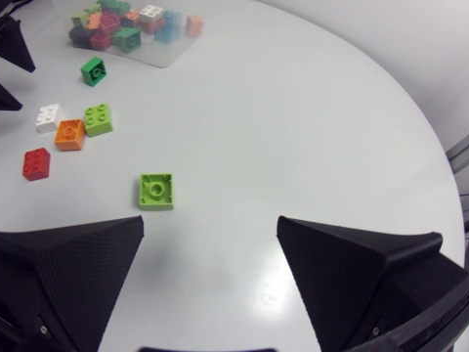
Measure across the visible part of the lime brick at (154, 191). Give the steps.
Real size ≈ 3.2 cm
Opposite edges: (139, 191), (171, 191)
Apparent size = 171 − 139 = 32 px
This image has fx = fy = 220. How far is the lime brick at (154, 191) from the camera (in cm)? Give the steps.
Distance = focal length × real size / apparent size = 220 × 3.2 / 32 = 22.0 cm
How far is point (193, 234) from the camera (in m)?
0.210
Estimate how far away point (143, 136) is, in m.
0.251
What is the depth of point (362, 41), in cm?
45.5
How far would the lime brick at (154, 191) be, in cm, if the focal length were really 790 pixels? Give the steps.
Distance = focal length × real size / apparent size = 790 × 3.2 / 32 = 79.0 cm
